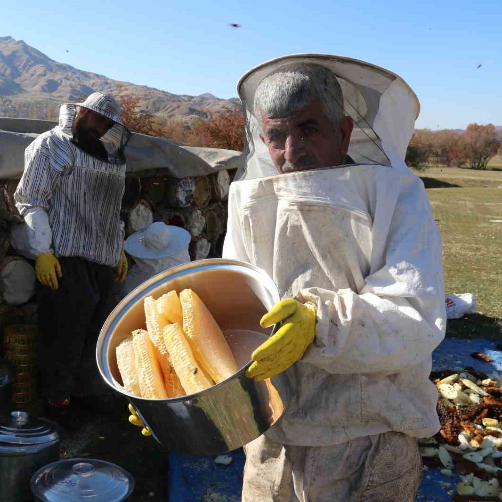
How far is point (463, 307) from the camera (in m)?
6.062
